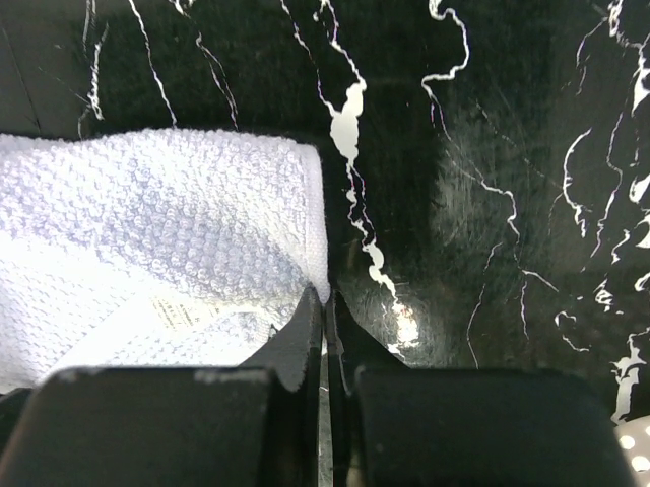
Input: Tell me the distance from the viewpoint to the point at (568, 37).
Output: approx. 13.3 centimetres
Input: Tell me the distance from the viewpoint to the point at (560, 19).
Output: approx. 13.1 centimetres
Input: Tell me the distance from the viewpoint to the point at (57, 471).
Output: approx. 2.9 centimetres
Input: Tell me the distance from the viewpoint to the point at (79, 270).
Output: approx. 16.3 centimetres
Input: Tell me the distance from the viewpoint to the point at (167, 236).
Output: approx. 15.6 centimetres
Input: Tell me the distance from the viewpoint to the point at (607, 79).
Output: approx. 13.6 centimetres
